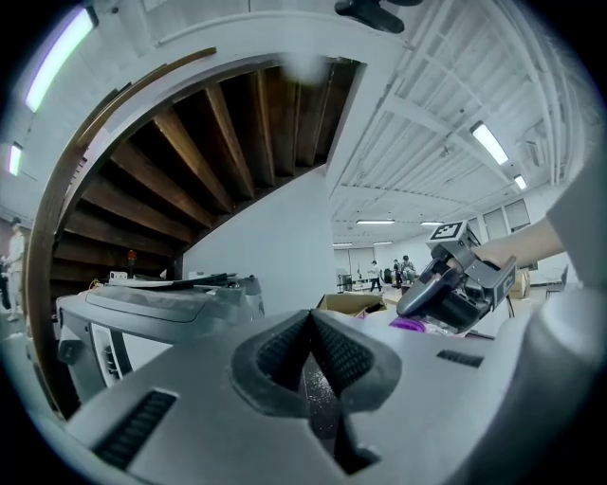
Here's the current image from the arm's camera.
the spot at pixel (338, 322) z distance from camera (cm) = 8
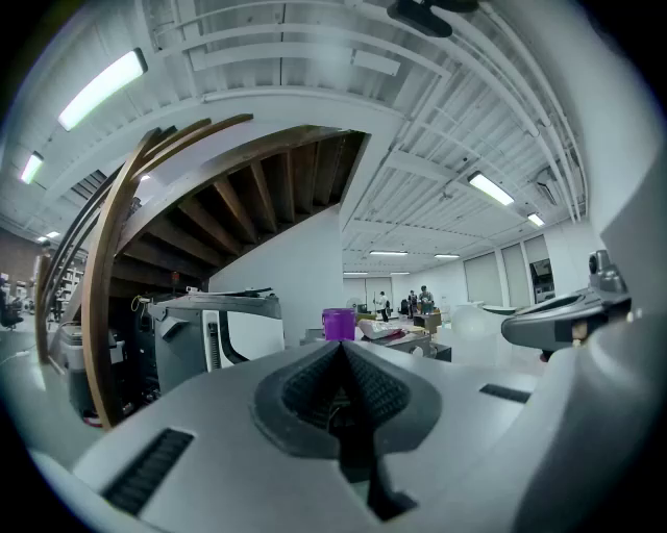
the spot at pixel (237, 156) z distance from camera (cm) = 80
